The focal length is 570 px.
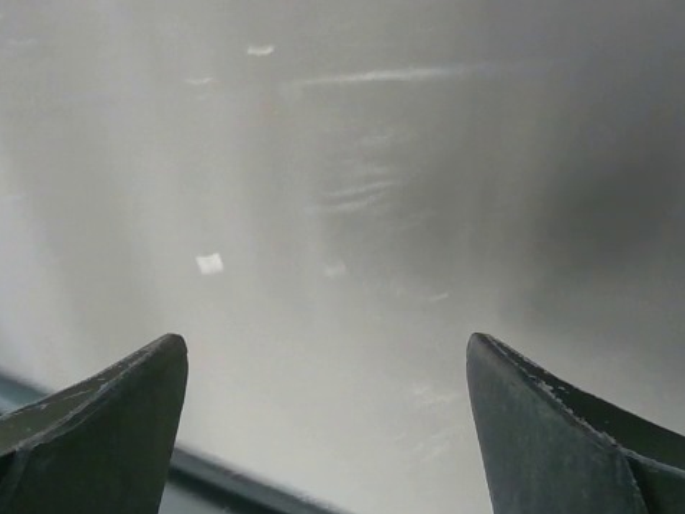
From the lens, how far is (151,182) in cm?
22.7

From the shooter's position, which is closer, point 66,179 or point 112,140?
point 112,140

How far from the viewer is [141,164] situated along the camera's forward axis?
0.23 metres

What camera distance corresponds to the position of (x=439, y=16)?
137mm

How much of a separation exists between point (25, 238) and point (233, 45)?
20.5 cm

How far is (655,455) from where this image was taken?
75mm

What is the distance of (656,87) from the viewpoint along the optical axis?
118 millimetres

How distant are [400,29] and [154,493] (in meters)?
0.12

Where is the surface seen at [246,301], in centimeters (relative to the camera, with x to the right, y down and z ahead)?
(-3.8, 1.8, 22.5)

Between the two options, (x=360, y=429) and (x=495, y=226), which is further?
(x=360, y=429)

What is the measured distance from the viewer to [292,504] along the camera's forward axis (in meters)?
0.28

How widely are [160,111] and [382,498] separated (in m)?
0.17

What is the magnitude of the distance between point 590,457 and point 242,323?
172 millimetres

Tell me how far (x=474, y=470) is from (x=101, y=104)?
19.7cm

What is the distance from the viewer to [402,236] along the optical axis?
0.17m

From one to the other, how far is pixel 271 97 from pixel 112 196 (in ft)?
0.35

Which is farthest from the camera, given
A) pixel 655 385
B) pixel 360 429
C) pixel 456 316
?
pixel 360 429

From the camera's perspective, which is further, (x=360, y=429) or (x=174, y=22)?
(x=360, y=429)

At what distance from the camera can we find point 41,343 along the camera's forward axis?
14.27 inches

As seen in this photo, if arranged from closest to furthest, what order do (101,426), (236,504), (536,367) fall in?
(101,426), (536,367), (236,504)

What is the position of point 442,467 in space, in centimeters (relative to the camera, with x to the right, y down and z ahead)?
(3.6, 7.6, 20.1)

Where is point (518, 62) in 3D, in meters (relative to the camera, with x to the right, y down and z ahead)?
(0.041, -0.045, 0.131)

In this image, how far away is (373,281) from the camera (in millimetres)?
184
